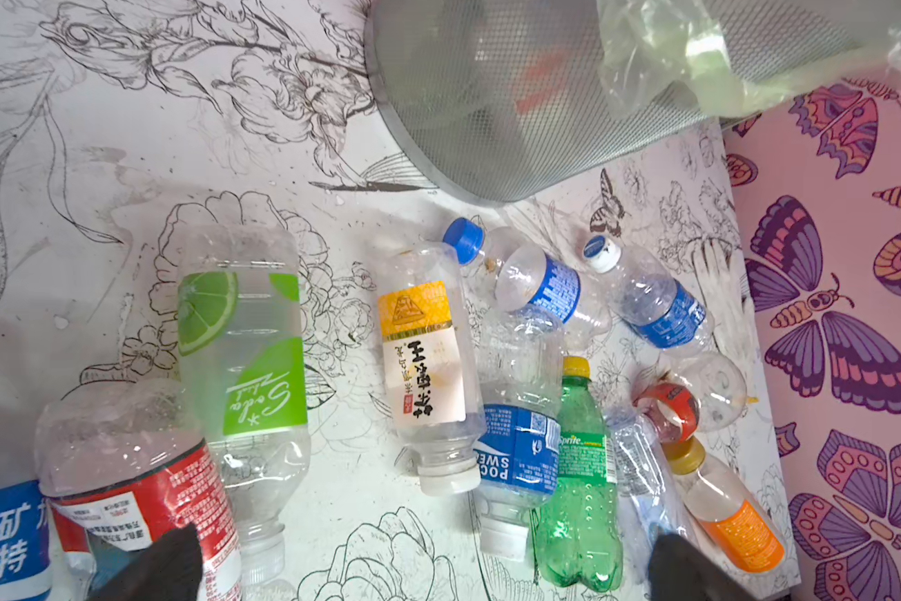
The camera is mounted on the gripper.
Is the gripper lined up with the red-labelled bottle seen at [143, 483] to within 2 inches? nope
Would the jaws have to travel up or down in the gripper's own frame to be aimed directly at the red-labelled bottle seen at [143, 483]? It's down in the gripper's frame.
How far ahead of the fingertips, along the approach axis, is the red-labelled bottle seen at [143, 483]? About 2.3 inches along the axis.
